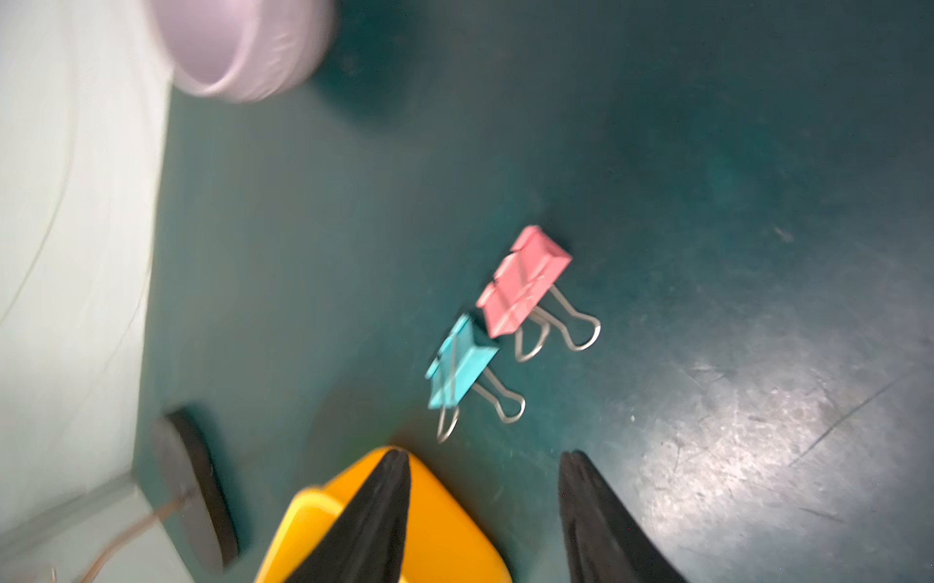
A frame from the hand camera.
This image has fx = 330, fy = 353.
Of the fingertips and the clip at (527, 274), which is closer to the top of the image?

the clip at (527, 274)

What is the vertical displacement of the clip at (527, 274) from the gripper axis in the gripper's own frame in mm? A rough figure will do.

up 17

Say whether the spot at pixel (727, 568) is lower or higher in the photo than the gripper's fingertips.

lower

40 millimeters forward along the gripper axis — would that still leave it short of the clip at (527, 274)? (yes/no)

yes

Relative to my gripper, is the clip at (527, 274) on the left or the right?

right

